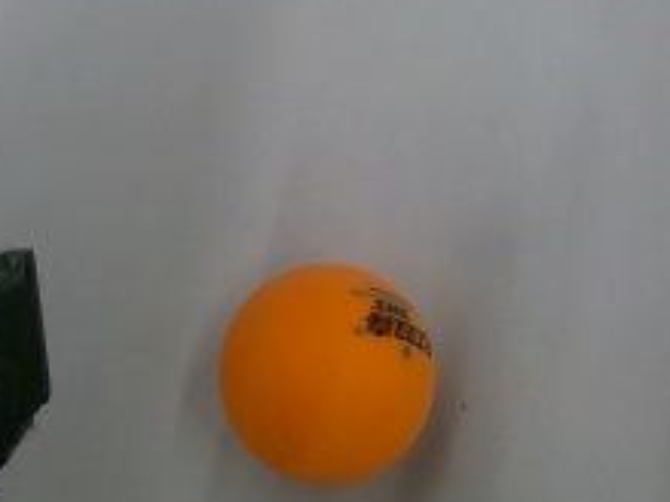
Which is at a greater distance from the camera, the spot at pixel (558, 234) or the orange ping-pong ball seen at (325, 371)? Answer: The spot at pixel (558, 234).
Camera-to-spot at pixel (570, 4) range? Roughly is fine. Answer: 16 cm.
Taking depth into account, what's the distance between the orange ping-pong ball seen at (325, 371) and the spot at pixel (282, 182)? Roughly is fine. Answer: 6 cm.
i need the depth for the spot at pixel (117, 78)
Roughly is fine. Answer: 17 cm.
